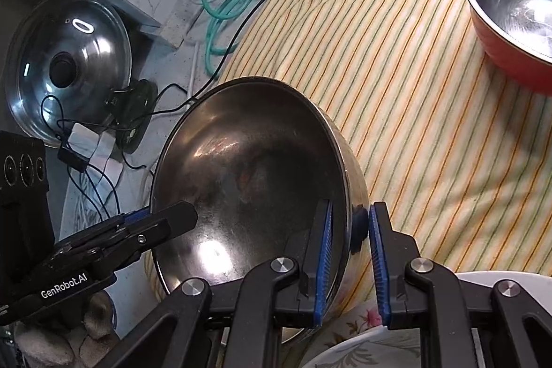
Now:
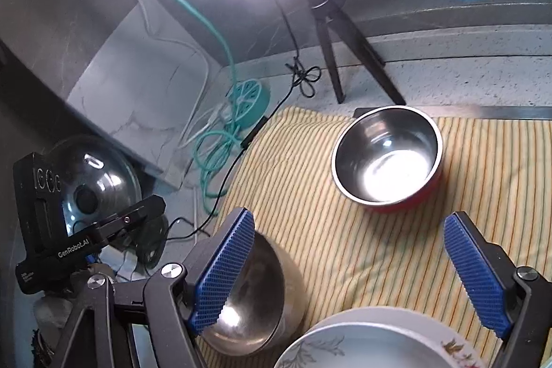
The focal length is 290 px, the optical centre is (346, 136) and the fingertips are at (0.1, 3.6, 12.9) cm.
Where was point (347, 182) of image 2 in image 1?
[487, 10]
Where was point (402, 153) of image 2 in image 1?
out of view
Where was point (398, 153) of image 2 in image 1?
out of view
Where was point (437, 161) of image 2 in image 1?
out of view
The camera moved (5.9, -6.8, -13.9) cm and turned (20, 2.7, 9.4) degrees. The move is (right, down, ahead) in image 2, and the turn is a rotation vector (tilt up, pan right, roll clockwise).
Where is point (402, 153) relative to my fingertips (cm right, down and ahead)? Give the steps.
Match in image 1: out of view, so can't triangulate
Depth by eye ≈ 30.3 cm
Right of the camera = (x − centre x) × depth ÷ focal length = (402 − 346) × 30.3 ÷ 290 = 5.9 cm
Down from the camera = (y − centre y) × depth ÷ focal length = (153 − 136) × 30.3 ÷ 290 = 1.8 cm
Offset = (right, down, depth) − fingertips = (5.9, 1.8, 30.3) − (0.1, 3.6, 12.9) = (5.8, -1.8, 17.4) cm
Between the fingers? no
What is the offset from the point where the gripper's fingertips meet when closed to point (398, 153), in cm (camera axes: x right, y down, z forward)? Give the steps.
Match in image 1: out of view, so can't triangulate
Depth by eye ≈ 30.5 cm
Right of the camera = (x − centre x) × depth ÷ focal length = (398 − 346) × 30.5 ÷ 290 = 5.5 cm
Down from the camera = (y − centre y) × depth ÷ focal length = (153 − 136) × 30.5 ÷ 290 = 1.8 cm
Offset = (right, down, depth) − fingertips = (5.5, 1.8, 30.5) − (0.1, 3.6, 12.9) = (5.4, -1.8, 17.6) cm
Between the fingers? no
